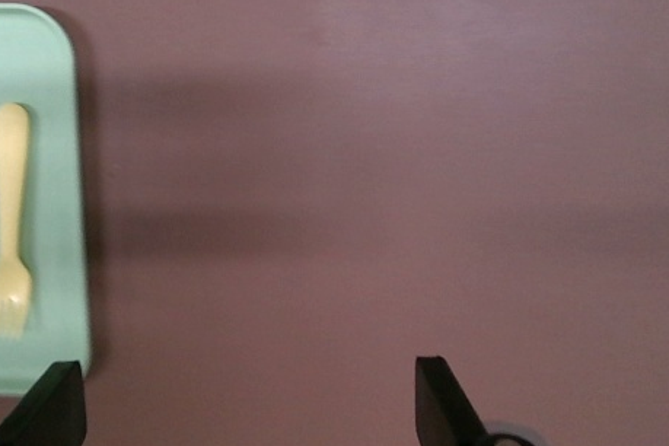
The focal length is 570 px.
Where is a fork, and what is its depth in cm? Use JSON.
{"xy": [10, 124], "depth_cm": 36.1}
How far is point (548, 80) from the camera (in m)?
0.349
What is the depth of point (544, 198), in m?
0.362
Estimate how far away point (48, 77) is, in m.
0.358
